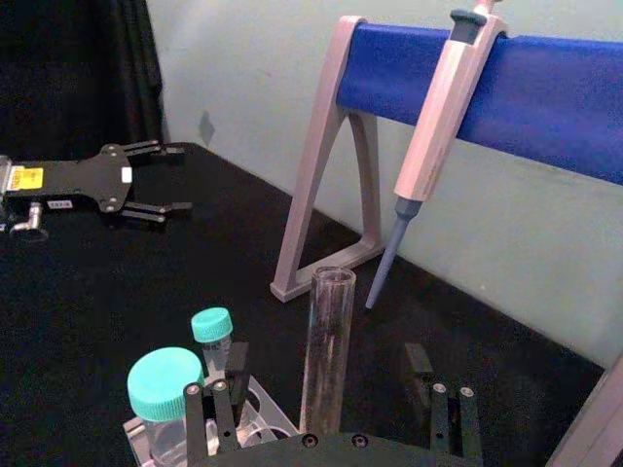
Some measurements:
Distance from camera: which is greater, the surface at [217, 68] or the surface at [545, 307]?
The surface at [217, 68]

Say the depth of the surface at [565, 305].
Roughly 36.9 cm

Which is closest to the camera between the surface at [159, 22] and the surface at [584, 322]?
The surface at [584, 322]

Let me know the depth of the surface at [24, 336].
Roughly 36.2 cm

Distance between the surface at [159, 22] and the surface at [217, 68] please
Roughly 23.7 cm

How far from the camera would you say the surface at [74, 87] is?
Roughly 82.7 cm

In the actual world, the surface at [545, 307] is how far from the surface at [74, 87]?
Roughly 95.6 cm

